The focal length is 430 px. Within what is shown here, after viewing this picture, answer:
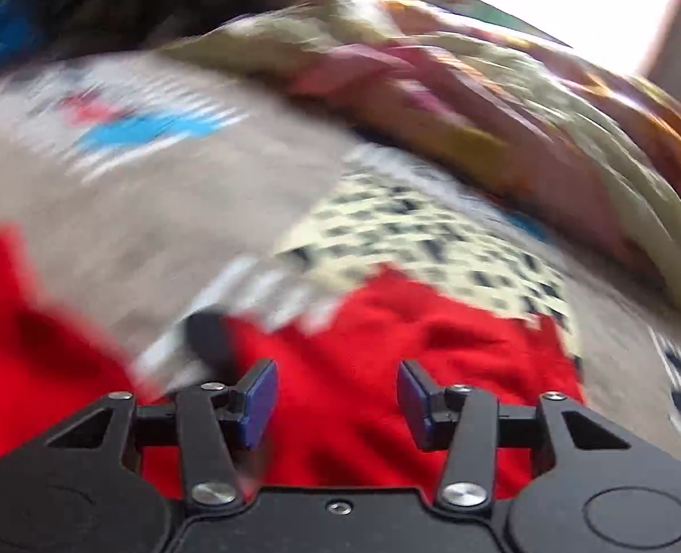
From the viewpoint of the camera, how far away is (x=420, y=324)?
0.985ft

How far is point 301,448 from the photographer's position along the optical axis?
0.656ft

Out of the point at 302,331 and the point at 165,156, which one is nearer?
the point at 302,331

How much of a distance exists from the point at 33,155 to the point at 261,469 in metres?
0.35

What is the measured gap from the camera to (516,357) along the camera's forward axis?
308 millimetres

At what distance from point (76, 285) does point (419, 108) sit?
610 millimetres

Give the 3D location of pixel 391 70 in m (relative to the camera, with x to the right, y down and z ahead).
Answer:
(0.090, -0.367, 0.690)

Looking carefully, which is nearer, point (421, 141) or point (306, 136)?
point (306, 136)

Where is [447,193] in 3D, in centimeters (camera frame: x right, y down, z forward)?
(14.9, -11.5, 57.2)

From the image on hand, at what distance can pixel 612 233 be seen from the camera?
1.970 ft

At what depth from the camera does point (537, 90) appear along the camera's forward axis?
0.70 meters

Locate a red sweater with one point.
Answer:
(395, 359)

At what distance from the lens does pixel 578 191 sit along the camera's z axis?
605 mm

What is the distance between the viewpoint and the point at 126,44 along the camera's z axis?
1.47 metres

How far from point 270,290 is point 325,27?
0.76 m

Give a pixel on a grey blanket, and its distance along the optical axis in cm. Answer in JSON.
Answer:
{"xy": [121, 223], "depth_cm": 28.8}

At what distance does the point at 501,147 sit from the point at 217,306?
560mm

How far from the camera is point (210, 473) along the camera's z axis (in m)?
0.07

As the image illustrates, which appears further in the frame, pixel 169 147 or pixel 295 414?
pixel 169 147

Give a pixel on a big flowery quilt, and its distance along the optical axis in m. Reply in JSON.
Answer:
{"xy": [536, 104], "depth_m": 0.669}
